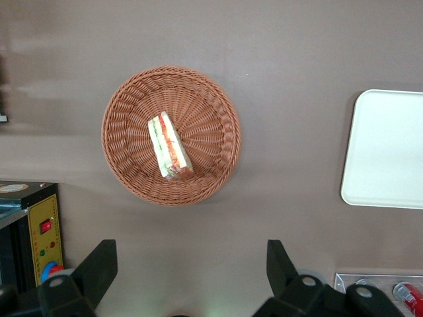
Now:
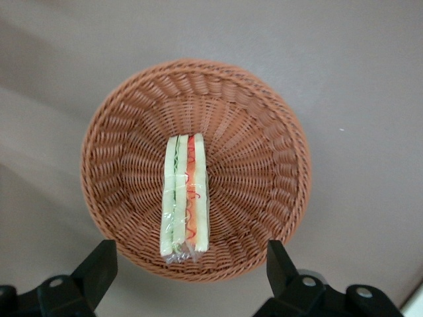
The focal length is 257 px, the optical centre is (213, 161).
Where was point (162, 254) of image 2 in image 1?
[164, 176]
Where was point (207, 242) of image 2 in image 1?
[185, 161]
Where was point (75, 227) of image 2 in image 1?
[118, 204]
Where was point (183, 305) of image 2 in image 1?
[205, 228]
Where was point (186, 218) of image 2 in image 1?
[170, 154]
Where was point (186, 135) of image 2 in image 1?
[157, 116]
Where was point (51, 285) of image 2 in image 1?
on the gripper
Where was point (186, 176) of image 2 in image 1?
[163, 135]
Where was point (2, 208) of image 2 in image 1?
[72, 210]
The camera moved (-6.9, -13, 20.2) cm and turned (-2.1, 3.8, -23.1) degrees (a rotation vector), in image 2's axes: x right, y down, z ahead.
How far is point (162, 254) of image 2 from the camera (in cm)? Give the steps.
Match in image 1: (164, 176)
Lens distortion: small
With the camera's turn undone = (164, 176) rotated by (2.1, -3.8, 23.1) degrees = (146, 143)
Parallax in y = 143 - 254 = -111 px
Pixels from centre = 143 - 161 = -18 px
Depth = (focal length * move down - pixels from centre * move ahead) / parallax = (257 * (-13) - (-18) * 20.2) / (-111) = (-3341 - (-363.6)) / (-111) = -2977.4 / (-111) = 26.8 cm
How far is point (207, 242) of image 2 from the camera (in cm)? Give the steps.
Match in image 1: (185, 161)
Lens distortion: small
With the camera's turn undone = (185, 161) rotated by (2.1, -3.8, 23.1) degrees = (172, 137)
Parallax in y = 137 - 242 = -105 px
Pixels from centre = 137 - 161 = -24 px
Depth = (focal length * move down - pixels from centre * move ahead) / parallax = (257 * (-13) - (-24) * 20.2) / (-105) = (-3341 - (-484.8)) / (-105) = -2856.2 / (-105) = 27.2 cm
